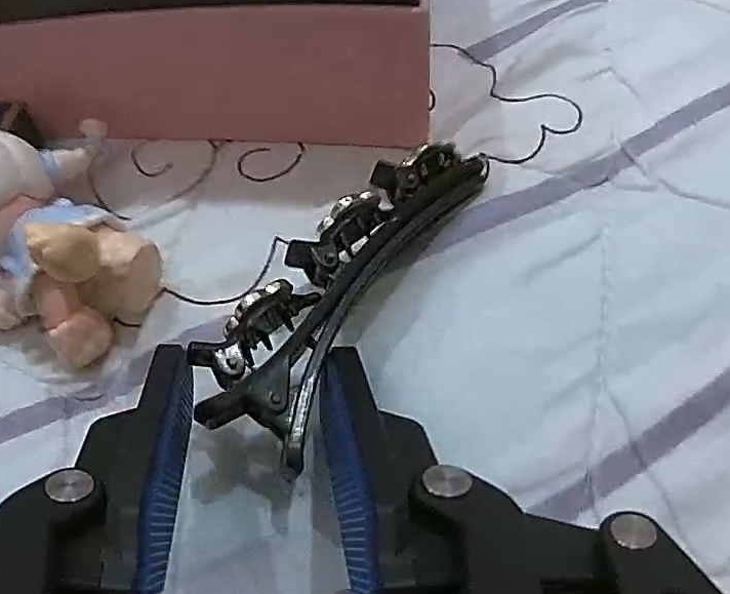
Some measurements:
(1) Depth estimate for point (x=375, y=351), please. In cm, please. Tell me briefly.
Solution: Point (x=375, y=351) appears at a camera distance of 14.0 cm.
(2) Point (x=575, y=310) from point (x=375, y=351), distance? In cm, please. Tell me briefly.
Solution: The distance of point (x=575, y=310) from point (x=375, y=351) is about 4.8 cm.
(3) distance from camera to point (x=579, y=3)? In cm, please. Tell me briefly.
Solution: Point (x=579, y=3) appears at a camera distance of 19.7 cm.
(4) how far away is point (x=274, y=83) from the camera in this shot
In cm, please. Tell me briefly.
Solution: Relative to the camera, point (x=274, y=83) sits at a depth of 15.5 cm.
